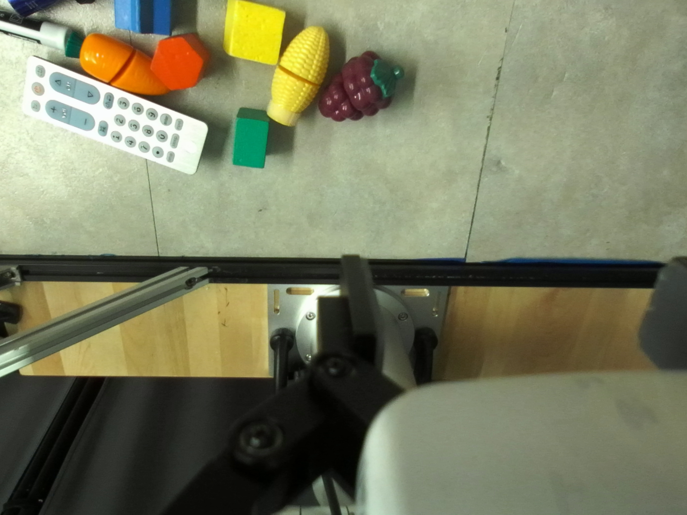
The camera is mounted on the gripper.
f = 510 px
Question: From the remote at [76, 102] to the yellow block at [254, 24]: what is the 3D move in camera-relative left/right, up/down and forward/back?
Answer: Right: 14.9 centimeters, up: 4.9 centimeters and back: 3.4 centimeters.

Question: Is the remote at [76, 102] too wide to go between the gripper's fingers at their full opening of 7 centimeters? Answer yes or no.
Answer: No.

